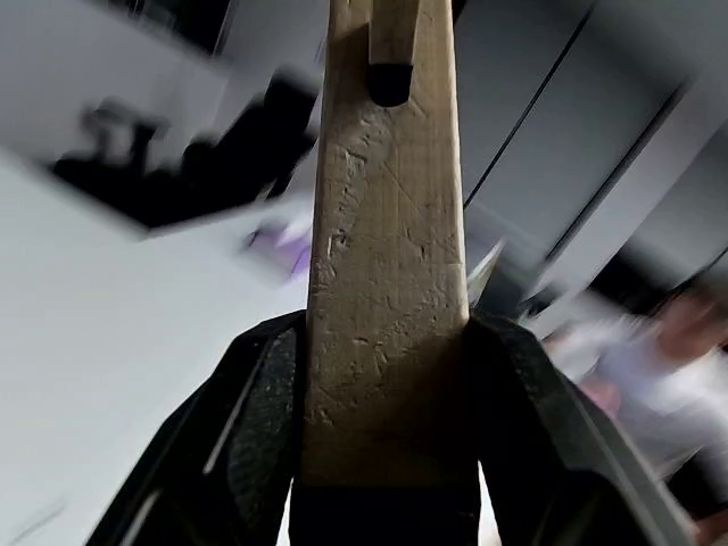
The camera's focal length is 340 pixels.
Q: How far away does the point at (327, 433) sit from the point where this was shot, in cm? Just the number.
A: 7.6
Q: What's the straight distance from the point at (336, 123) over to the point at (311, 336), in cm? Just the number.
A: 5.9
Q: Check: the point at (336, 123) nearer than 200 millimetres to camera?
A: Yes.
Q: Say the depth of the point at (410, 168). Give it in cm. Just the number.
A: 9.1
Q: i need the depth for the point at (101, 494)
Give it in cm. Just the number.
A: 22.5
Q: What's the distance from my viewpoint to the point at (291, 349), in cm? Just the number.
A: 7.5
